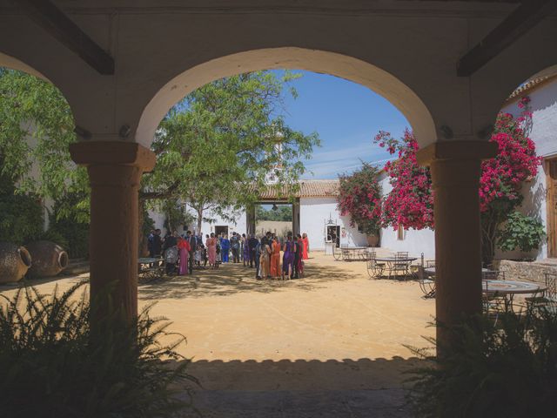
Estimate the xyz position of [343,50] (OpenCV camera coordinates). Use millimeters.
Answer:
(531, -1293, 3373)

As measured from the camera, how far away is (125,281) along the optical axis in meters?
3.25

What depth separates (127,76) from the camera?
3.33m

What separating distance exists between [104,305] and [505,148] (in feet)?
32.3

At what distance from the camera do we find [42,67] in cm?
332

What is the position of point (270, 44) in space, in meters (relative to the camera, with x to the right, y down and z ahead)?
(-0.07, -1.33, 3.35)

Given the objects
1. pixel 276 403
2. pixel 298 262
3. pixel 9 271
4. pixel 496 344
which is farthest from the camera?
pixel 298 262

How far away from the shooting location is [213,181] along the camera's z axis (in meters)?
11.0

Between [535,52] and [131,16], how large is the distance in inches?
132

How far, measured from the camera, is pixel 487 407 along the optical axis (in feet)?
7.48

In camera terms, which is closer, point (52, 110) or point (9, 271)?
point (52, 110)

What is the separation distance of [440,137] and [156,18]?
253 cm

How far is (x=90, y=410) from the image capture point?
2.05m

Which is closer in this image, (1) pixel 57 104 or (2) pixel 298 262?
(1) pixel 57 104

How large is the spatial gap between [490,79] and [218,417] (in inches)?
136

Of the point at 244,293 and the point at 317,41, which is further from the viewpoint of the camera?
the point at 244,293

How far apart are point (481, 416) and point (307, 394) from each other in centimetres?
166

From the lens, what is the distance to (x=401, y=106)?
392 cm

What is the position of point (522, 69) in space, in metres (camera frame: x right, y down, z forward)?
(2.04, -1.17, 3.44)

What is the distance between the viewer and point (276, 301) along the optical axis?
9.12m

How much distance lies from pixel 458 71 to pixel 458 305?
1.91m

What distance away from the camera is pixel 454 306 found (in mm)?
3297

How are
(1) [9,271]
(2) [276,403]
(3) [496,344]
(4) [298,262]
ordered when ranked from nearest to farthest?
(3) [496,344]
(2) [276,403]
(1) [9,271]
(4) [298,262]
